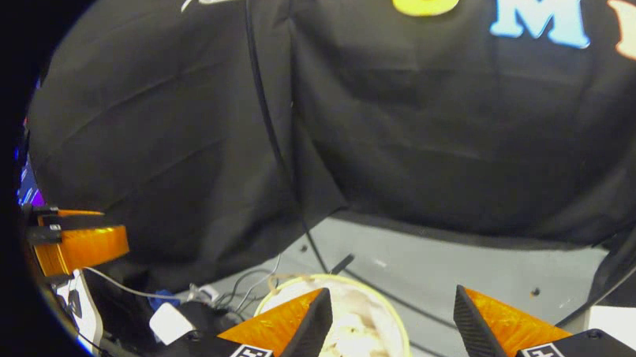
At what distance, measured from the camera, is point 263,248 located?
148.9 cm

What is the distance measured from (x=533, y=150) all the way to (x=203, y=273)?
1828 mm

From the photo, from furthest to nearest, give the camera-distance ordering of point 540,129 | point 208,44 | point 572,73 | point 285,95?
point 285,95 → point 208,44 → point 540,129 → point 572,73

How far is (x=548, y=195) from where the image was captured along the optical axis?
0.741 m

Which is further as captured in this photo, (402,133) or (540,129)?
(402,133)

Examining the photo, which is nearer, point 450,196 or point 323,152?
point 450,196

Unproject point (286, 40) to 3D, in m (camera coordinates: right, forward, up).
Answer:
(-0.218, 1.141, 0.800)

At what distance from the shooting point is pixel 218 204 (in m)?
1.276

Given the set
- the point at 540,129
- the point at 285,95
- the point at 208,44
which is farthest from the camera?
the point at 285,95

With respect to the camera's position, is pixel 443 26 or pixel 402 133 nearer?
pixel 443 26

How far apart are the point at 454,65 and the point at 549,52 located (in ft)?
1.190

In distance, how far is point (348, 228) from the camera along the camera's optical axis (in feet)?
5.023

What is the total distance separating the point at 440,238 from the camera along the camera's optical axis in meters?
1.221

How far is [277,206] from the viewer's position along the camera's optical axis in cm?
146.7

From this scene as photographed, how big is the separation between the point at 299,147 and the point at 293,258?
739 millimetres

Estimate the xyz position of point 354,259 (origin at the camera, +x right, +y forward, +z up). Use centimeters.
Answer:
(18.8, 134.5, -51.6)

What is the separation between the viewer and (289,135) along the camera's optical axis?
1332 millimetres

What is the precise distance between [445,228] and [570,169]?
75.1 cm

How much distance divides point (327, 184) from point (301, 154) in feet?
0.818

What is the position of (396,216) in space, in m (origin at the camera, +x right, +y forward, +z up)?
(0.438, 1.364, -0.244)

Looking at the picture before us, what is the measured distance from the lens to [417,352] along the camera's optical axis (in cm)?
74.9

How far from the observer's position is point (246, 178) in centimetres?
131.7

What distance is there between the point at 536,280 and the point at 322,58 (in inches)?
62.61
